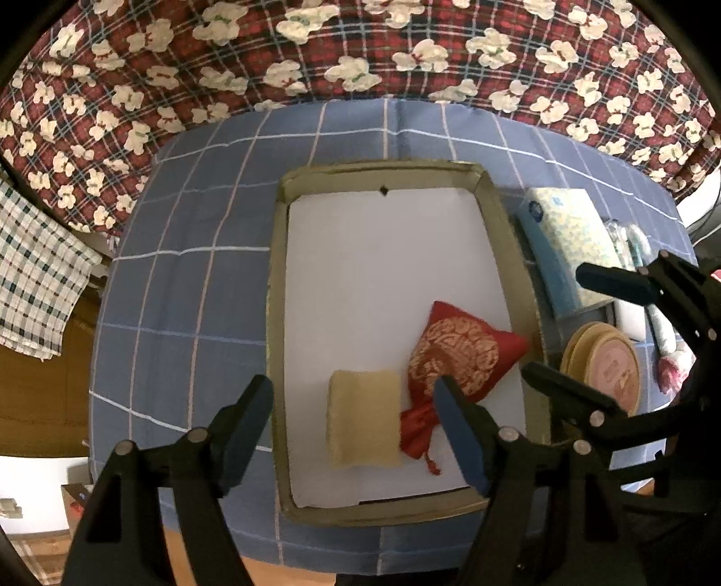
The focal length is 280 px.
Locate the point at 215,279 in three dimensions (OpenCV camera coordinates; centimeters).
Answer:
(-13.8, -2.8, 25.2)

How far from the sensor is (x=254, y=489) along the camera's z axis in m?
0.190

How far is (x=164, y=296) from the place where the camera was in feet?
0.819

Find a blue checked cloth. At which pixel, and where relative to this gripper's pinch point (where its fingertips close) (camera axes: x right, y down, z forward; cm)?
(180, 280), offset (-18.4, -6.5, 12.4)

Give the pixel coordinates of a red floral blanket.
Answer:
(316, 54)

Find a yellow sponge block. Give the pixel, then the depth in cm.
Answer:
[364,419], 14.9 cm

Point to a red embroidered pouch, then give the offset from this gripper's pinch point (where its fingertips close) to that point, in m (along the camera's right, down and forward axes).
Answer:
(460, 361), offset (0.075, 0.002, 0.047)

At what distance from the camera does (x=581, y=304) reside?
17.9 cm

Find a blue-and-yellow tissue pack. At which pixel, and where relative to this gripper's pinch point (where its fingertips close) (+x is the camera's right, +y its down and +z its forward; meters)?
[568, 244], offset (0.199, -0.094, 0.061)

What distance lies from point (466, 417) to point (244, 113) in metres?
0.500

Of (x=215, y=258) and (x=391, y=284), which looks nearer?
(x=391, y=284)

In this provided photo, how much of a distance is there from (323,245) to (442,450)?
0.674ft

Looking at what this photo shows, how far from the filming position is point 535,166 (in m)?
0.290

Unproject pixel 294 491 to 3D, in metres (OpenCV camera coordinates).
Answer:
(-0.046, 0.144, 0.179)

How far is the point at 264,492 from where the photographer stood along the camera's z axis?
18.9 centimetres

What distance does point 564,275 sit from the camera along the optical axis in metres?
0.195

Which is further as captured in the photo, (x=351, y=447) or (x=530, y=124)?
(x=530, y=124)

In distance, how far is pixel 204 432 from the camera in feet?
0.237

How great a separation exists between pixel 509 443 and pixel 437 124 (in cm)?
39.5

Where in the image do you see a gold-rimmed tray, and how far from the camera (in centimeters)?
(277, 316), 20.8 centimeters

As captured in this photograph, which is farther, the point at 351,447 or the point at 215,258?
the point at 215,258

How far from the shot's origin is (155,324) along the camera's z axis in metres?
0.240

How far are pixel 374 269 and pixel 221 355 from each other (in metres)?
0.159
